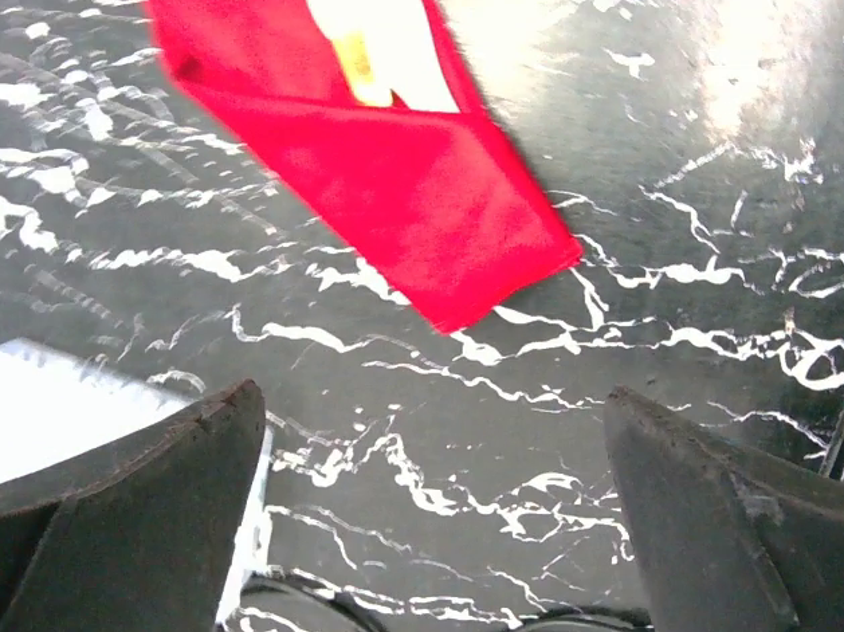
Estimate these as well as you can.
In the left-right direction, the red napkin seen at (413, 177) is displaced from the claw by 10 mm left.
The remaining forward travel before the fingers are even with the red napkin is 144 mm.
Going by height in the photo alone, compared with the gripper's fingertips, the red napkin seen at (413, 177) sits higher.
